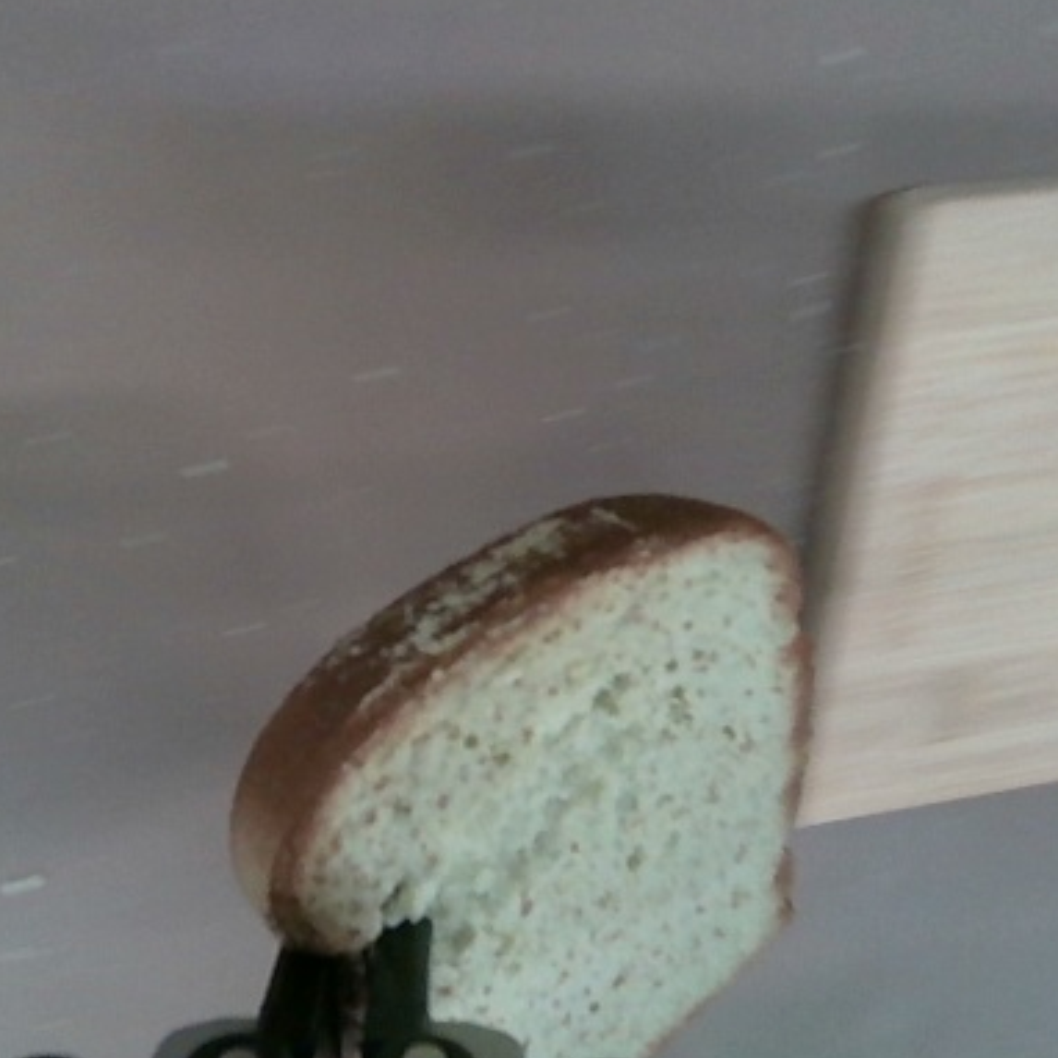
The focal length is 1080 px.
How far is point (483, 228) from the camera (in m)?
0.284
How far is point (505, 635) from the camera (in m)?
0.149
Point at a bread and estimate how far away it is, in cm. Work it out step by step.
Position in the image: (547, 760)
Endpoints: (429, 914), (792, 552)
Size in the image = √((792 − 429)² + (914 − 552)²) = 513 px
True size ≈ 8.1 cm
Depth = focal length × true size ÷ size in the image = 1080 × 8.1 ÷ 513 = 17.1 cm
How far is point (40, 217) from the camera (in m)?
0.262
